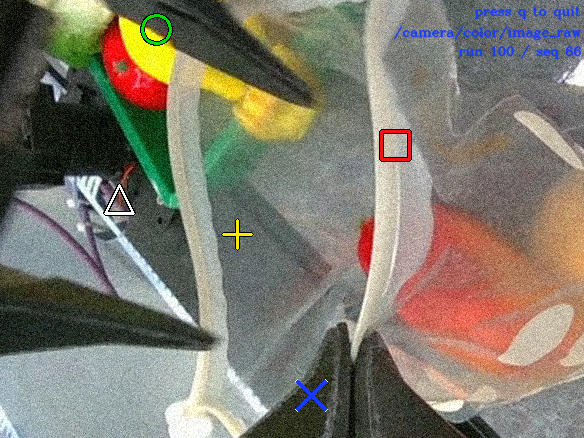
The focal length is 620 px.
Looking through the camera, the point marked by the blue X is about ninety-nine millimetres away.
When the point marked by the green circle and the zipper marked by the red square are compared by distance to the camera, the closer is the zipper marked by the red square.
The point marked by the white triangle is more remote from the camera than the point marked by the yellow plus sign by one hundred four millimetres.
